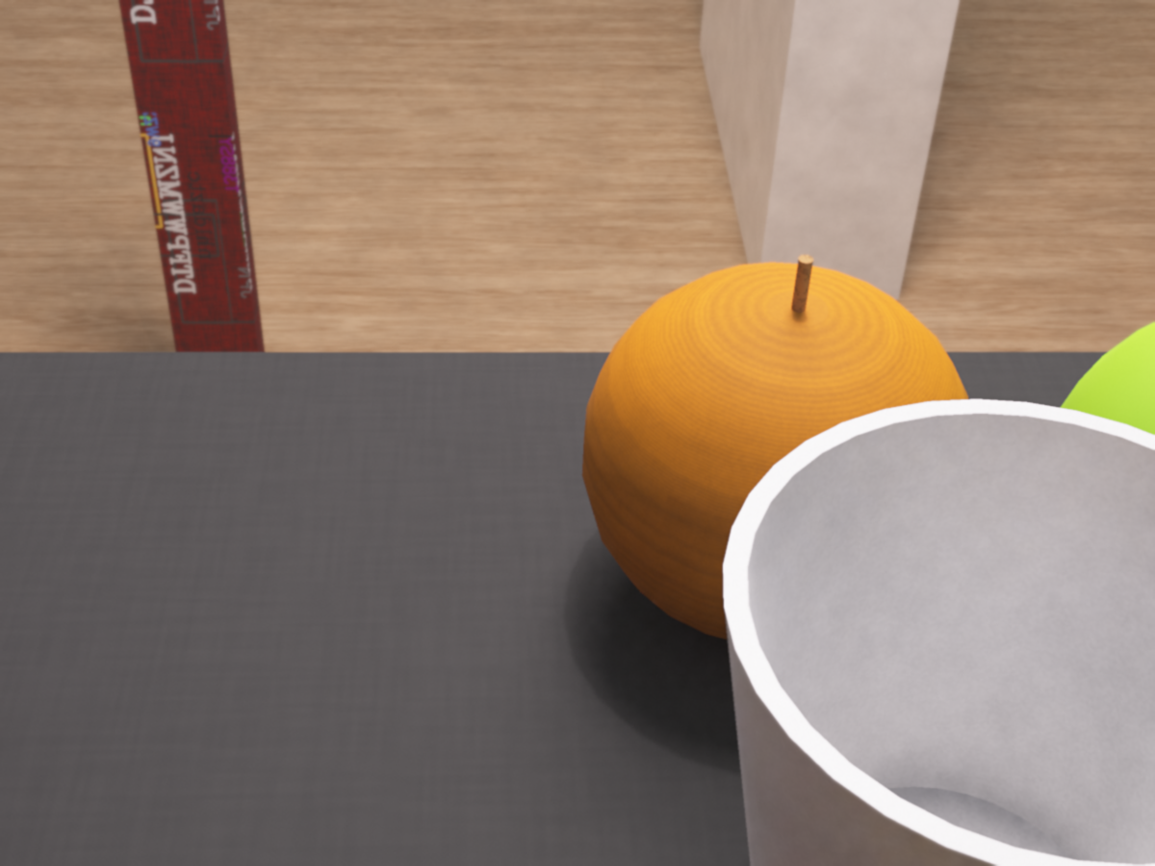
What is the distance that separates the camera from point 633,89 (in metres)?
2.11

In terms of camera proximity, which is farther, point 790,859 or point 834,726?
point 834,726

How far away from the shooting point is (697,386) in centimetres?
26.4

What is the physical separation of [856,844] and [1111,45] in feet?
7.43

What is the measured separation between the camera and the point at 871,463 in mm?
234

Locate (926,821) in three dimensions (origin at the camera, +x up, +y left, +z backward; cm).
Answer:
(-4.4, -3.9, -17.9)

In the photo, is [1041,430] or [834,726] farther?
[834,726]

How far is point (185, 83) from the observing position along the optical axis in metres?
1.32

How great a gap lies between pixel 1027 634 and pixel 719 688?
0.204 feet

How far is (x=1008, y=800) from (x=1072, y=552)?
5.0 centimetres

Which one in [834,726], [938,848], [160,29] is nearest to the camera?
[938,848]

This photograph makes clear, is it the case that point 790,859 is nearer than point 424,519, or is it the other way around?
point 790,859

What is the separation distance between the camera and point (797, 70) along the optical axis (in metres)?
1.57

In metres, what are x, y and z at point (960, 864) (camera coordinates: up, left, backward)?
(-0.048, -0.043, -0.178)

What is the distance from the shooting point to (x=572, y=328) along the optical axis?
66.89 inches

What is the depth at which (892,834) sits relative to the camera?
181 millimetres

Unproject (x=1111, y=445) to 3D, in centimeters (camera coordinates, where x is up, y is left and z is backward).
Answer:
(-0.2, -7.8, -23.3)

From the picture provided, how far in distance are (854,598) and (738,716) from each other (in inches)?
1.66

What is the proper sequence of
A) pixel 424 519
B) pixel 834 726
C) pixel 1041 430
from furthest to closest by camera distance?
pixel 424 519 > pixel 834 726 > pixel 1041 430

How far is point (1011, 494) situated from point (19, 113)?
1.97 metres

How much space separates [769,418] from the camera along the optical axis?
259mm

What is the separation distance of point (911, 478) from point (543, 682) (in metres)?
0.09

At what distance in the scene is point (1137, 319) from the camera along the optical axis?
68.79 inches
